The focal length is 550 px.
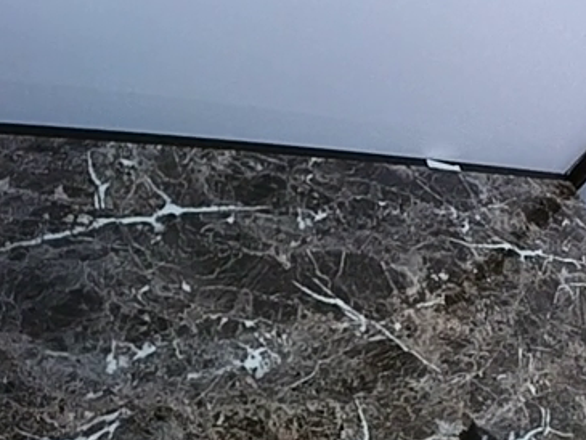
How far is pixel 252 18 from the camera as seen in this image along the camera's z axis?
0.503 m

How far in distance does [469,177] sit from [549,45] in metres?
0.219

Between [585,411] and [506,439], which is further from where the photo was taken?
[585,411]

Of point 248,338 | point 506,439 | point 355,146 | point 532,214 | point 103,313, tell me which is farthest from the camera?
point 532,214

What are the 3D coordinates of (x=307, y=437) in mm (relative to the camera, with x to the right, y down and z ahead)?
(15, 172, 417)

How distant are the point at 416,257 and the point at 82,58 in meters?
0.409

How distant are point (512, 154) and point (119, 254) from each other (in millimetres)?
658

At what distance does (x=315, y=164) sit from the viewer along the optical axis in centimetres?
63.7

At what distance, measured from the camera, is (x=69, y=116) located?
0.523 meters

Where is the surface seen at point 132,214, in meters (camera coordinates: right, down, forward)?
(-0.144, -0.004, 0.482)

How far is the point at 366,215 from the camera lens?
0.617 metres

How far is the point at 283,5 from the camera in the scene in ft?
1.650

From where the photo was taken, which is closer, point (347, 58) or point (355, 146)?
point (347, 58)

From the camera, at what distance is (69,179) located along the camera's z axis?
47.4cm

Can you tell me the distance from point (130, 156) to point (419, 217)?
34.5cm

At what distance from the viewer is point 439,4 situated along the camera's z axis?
0.561m

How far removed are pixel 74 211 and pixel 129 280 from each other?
0.271 feet

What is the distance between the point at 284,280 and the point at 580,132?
0.661 meters

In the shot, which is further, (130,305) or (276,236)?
(276,236)

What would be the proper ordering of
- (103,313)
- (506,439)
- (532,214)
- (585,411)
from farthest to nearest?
(532,214), (585,411), (506,439), (103,313)

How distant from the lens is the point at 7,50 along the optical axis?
438 millimetres

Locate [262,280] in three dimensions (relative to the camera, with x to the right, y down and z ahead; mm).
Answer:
(-27, 54, 499)

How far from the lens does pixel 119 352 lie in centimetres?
39.4
